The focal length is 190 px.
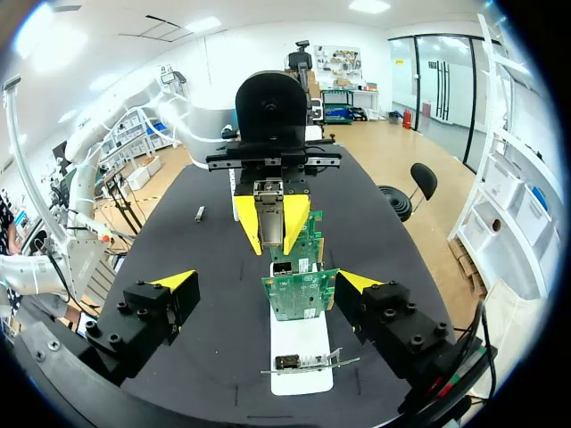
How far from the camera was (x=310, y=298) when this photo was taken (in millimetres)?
173

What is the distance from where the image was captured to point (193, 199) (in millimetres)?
536

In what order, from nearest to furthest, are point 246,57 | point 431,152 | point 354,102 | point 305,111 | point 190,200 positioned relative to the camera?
point 305,111 → point 190,200 → point 431,152 → point 246,57 → point 354,102

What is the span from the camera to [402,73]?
2.697 meters

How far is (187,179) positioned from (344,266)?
0.600 m

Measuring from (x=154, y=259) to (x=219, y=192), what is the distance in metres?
0.272

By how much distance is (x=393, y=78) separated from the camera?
3042mm

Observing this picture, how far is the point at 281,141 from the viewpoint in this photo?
0.593 ft

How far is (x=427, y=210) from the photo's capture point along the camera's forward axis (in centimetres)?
130.1

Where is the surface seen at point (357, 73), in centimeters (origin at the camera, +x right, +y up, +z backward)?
(186.5, 299.9, -309.6)

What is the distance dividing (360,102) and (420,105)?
1476 millimetres

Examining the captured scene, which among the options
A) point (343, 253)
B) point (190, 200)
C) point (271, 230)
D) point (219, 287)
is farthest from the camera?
point (190, 200)

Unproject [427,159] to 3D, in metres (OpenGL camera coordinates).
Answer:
(2.265, 0.717, -2.008)

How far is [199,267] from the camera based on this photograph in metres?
0.337

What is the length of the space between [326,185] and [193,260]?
380 mm

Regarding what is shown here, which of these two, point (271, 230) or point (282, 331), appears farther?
point (282, 331)

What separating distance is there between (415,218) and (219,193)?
155.5cm

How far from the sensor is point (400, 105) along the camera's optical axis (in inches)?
129.90

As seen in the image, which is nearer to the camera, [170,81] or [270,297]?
[270,297]

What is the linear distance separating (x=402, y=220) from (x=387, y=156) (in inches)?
66.14

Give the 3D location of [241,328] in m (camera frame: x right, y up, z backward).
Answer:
(-0.048, -0.181, -0.237)

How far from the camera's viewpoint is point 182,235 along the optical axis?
41.6 centimetres
